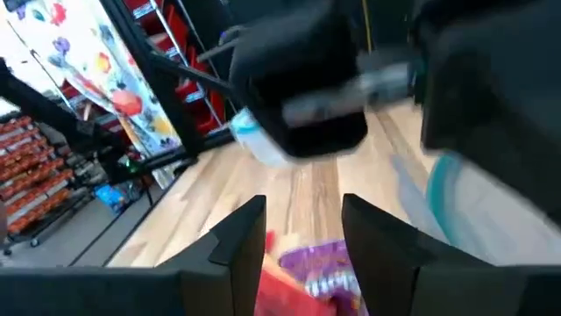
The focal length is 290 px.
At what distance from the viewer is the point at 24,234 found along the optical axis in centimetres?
298.3

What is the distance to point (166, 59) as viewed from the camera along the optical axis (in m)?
0.587

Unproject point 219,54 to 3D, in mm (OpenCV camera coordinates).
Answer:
(-197, -352, 960)

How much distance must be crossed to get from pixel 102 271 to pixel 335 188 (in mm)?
298

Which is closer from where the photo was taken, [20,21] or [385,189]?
[385,189]

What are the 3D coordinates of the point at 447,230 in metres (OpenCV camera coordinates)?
(0.124, 0.052, 0.208)

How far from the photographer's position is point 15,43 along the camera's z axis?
239.3 centimetres

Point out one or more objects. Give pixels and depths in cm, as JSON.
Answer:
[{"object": "purple candy", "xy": [320, 262], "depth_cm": 21.3}]

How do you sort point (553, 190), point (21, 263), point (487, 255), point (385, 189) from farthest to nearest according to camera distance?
point (21, 263) → point (385, 189) → point (487, 255) → point (553, 190)

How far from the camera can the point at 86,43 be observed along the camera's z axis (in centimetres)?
219.6

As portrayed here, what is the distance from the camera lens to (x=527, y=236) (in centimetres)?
18.0

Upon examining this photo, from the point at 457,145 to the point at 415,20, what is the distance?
0.177 feet

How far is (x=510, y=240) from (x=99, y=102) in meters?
2.756

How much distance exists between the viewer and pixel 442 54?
9.9 cm

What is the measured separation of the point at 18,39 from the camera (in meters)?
2.374

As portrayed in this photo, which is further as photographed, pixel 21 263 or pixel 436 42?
pixel 21 263

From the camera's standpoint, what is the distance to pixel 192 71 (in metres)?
0.577

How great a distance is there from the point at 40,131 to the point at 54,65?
1418mm
